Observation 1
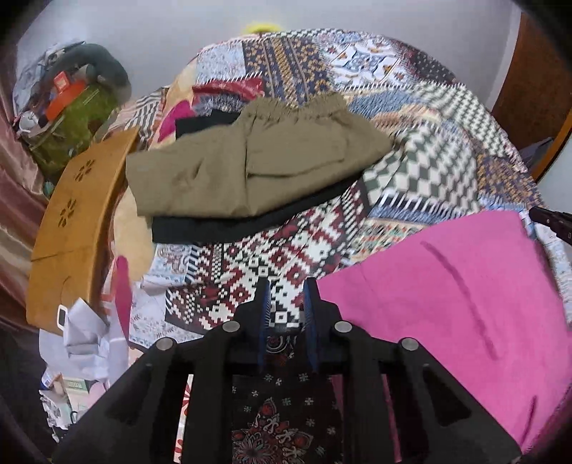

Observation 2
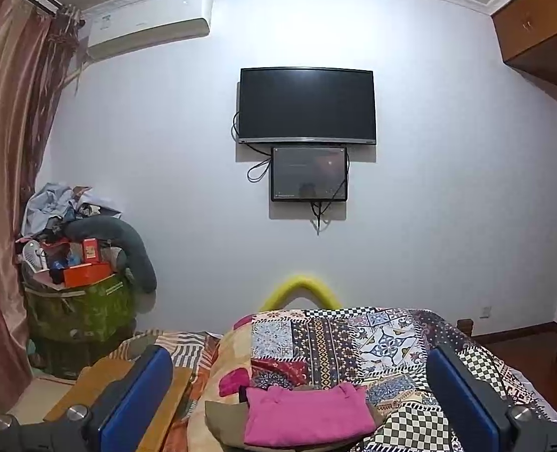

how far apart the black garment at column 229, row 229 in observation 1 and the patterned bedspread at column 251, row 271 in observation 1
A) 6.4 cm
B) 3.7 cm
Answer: A
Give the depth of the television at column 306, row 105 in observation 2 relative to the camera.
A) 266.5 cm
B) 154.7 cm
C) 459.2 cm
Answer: B
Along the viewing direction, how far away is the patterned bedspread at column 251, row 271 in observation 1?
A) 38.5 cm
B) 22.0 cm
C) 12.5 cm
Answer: B
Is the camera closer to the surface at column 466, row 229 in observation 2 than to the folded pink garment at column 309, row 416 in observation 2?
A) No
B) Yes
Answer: A
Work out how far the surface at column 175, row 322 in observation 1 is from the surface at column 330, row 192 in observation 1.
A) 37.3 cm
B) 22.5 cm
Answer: B
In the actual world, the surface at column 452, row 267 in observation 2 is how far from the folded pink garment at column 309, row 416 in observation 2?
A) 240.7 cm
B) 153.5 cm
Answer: B
